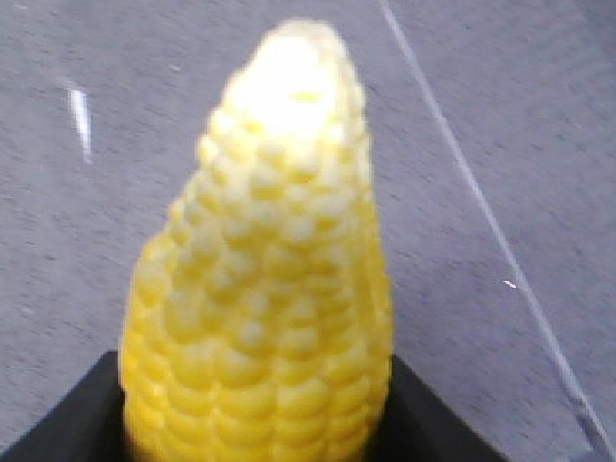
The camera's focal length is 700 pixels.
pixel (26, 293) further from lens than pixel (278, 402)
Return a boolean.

True

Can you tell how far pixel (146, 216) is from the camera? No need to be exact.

43 centimetres.

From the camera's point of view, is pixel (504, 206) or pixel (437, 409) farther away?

Pixel (504, 206).

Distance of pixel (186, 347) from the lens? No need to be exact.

9 centimetres.

